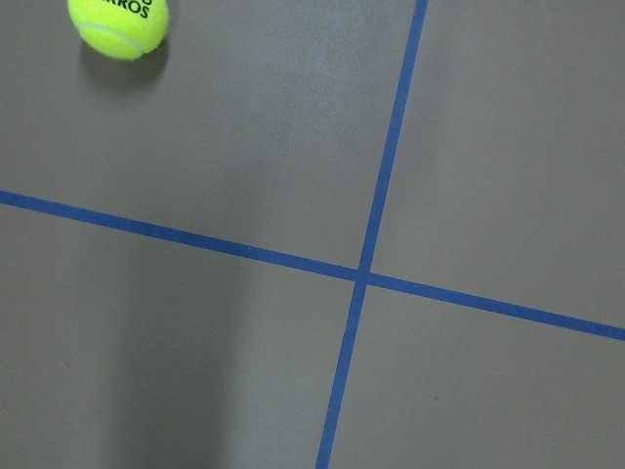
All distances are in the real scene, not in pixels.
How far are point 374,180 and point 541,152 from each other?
0.491 ft

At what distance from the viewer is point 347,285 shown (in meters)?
0.37

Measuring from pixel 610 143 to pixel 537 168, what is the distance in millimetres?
73

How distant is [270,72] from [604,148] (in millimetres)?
300

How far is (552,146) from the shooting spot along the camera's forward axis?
0.39 m

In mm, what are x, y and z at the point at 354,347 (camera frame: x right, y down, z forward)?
(36, 93, 371)

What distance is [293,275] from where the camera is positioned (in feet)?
1.21

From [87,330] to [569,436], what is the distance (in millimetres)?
407

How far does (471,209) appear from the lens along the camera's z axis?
384 millimetres

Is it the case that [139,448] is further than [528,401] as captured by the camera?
No

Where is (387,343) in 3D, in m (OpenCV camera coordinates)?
(0.063, 0.090, 0.373)

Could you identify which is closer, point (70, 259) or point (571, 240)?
point (70, 259)

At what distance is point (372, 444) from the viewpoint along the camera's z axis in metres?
0.37

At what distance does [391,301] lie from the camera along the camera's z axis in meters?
0.38

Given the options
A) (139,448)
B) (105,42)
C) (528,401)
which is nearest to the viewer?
(105,42)

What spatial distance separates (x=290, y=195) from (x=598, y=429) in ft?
1.08

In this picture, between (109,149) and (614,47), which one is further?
(614,47)

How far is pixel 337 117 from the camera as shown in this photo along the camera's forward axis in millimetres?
378

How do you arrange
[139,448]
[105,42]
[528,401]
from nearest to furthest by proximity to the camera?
[105,42] < [139,448] < [528,401]

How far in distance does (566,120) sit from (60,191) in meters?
0.43

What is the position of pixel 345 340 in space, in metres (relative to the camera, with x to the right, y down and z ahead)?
(0.028, 0.087, 0.371)

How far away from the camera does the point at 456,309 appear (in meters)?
0.38

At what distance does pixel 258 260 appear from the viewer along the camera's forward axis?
14.48 inches
